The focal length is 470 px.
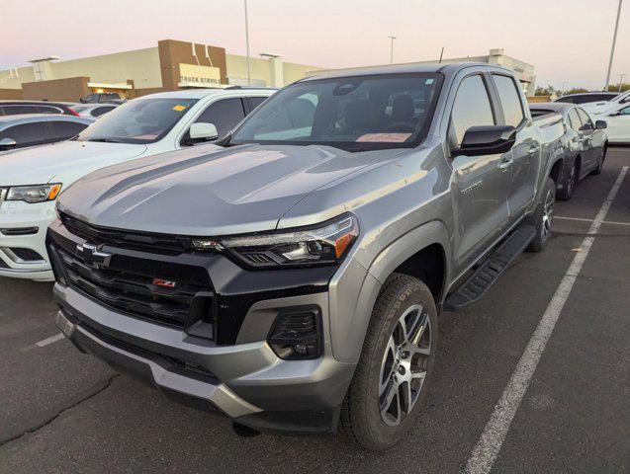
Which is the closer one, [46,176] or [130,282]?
[130,282]

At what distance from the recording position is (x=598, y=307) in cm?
397

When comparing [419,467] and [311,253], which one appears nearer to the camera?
[311,253]

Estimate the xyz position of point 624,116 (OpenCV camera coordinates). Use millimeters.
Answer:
(9088, -3557, 13875)

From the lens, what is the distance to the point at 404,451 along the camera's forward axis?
2.39 metres

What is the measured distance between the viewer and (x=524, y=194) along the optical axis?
429 centimetres

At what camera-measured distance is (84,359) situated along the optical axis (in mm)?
3350

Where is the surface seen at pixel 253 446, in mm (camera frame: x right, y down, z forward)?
(-318, 1091, 2453)

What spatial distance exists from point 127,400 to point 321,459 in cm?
129

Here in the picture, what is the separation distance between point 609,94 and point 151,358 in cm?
1891

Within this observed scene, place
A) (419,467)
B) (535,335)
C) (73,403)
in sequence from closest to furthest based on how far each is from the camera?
(419,467), (73,403), (535,335)

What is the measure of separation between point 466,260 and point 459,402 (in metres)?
0.89

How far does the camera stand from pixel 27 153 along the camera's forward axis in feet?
15.7

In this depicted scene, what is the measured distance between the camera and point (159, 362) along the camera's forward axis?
6.48 ft

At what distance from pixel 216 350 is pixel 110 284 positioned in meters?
0.69

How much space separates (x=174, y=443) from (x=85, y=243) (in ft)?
3.75

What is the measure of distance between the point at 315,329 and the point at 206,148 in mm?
1967

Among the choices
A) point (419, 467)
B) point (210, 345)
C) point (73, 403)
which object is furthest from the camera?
point (73, 403)

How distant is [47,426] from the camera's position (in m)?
2.66

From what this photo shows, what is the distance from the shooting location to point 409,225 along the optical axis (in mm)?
2242

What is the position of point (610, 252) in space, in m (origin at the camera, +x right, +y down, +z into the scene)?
(3.40, 0.18, 5.43)

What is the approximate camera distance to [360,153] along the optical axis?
2641 mm

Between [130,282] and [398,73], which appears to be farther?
[398,73]
